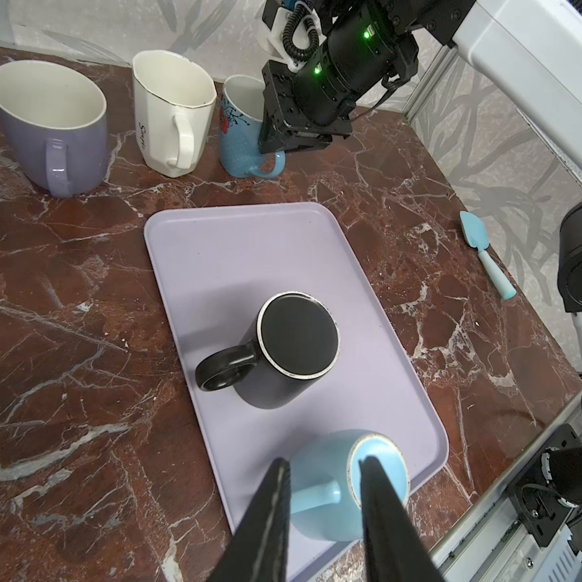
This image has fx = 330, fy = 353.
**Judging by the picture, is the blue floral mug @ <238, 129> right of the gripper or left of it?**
left

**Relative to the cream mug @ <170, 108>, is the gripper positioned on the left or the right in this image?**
right

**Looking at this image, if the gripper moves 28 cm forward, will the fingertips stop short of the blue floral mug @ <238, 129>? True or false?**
true

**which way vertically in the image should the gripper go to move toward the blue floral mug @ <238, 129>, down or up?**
up

